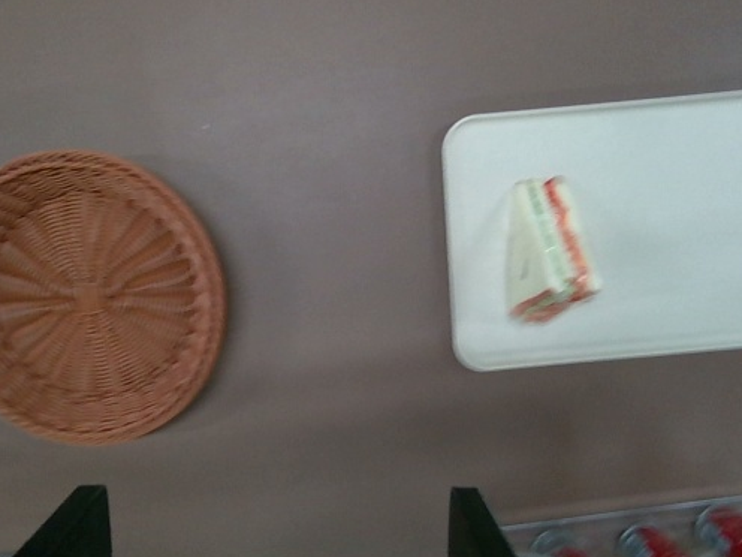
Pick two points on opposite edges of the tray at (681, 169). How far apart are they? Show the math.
Real size ~ 27.0 cm
Edge pixels: (616, 102), (639, 357)
Apparent size = sqrt((639 - 616)**2 + (357 - 102)**2) = 256 px
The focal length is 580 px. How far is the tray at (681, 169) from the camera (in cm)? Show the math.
Distance = focal length * real size / apparent size = 580 * 27.0 / 256 = 61.2 cm
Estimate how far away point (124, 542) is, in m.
0.666
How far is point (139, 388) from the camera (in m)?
0.617
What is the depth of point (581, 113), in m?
0.589
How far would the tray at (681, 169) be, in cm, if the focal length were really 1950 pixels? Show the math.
Distance = focal length * real size / apparent size = 1950 * 27.0 / 256 = 205.7 cm
